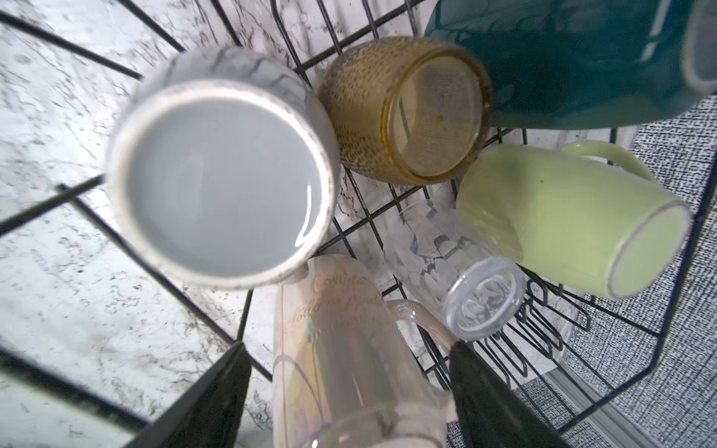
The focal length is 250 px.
For the fingertips to be even with the light green mug at pixel (583,220), the arm must advance 2.3 in.
For the fingertips to be even with the teal mug at pixel (588,64), the arm must advance 1.6 in.
For the TCP to aim directly at the light green mug at pixel (583,220), the required in-plane correction is 5.1 in right and 1.0 in up.
The lateral and vertical move bringing the gripper in line with the teal mug at pixel (588,64) is 3.5 in right and 3.6 in up.
